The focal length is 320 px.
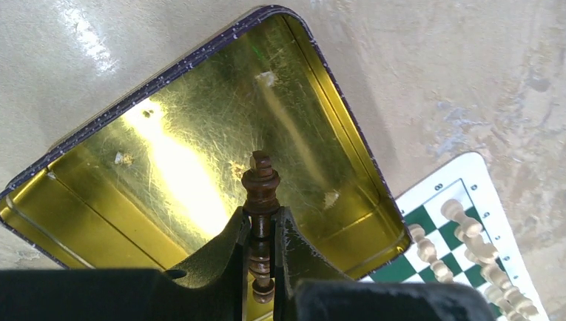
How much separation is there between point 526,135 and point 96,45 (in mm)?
310

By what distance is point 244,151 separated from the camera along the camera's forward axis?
0.692 feet

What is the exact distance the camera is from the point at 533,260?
0.328 metres

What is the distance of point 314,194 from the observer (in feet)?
0.769

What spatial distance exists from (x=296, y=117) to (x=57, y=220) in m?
0.151

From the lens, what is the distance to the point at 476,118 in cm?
23.6

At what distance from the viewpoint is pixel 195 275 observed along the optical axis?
72 millimetres

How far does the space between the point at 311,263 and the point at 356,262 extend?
0.486 feet

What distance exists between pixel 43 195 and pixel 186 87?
101 mm

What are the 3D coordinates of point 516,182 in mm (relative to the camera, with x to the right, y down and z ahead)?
(203, 19, 273)

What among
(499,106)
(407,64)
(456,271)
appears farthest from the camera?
(456,271)

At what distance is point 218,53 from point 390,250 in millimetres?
165

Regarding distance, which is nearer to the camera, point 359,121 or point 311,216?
point 359,121

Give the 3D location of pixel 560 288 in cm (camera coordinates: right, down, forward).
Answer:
(31.8, 14.7, 36.1)

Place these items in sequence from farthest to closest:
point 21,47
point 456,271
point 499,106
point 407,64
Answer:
point 456,271 → point 499,106 → point 407,64 → point 21,47

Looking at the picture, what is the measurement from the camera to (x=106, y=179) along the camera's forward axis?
20.3 centimetres

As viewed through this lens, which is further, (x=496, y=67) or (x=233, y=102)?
(x=496, y=67)

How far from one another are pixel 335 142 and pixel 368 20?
79 millimetres

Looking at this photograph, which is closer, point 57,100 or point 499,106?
point 57,100

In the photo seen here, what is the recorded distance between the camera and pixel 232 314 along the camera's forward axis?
83 mm

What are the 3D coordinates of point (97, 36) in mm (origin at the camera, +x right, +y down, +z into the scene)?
(-100, -66, 170)

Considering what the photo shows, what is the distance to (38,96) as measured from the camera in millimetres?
178

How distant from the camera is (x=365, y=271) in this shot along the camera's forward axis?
21.1 cm
